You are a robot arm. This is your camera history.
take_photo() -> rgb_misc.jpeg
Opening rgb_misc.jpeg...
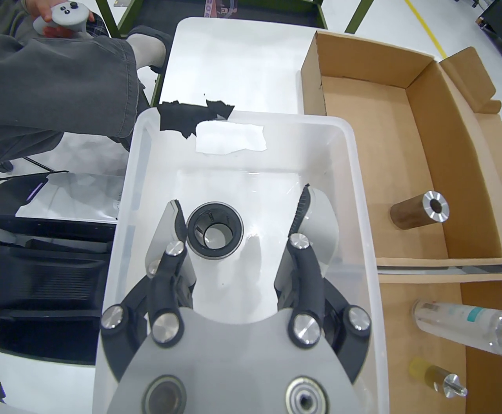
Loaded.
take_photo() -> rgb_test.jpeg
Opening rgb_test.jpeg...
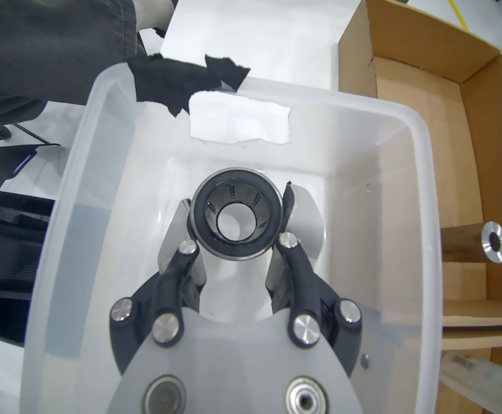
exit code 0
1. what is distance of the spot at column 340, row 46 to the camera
237mm.
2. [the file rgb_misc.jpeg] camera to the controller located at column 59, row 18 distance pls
295mm.
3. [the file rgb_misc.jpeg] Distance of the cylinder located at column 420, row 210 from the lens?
208mm.
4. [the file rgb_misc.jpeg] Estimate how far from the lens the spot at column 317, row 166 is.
222mm.
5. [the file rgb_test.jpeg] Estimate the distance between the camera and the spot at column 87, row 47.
232mm.
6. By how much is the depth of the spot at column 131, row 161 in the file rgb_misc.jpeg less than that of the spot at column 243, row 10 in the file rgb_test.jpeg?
99mm.
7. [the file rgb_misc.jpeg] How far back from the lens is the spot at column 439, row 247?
243mm.
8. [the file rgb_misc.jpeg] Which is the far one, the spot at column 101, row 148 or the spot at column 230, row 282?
The spot at column 101, row 148.
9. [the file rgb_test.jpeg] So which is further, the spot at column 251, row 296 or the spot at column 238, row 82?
The spot at column 251, row 296.
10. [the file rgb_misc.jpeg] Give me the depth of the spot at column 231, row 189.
251mm.
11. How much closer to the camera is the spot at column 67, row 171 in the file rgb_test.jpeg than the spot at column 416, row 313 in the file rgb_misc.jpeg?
122mm.
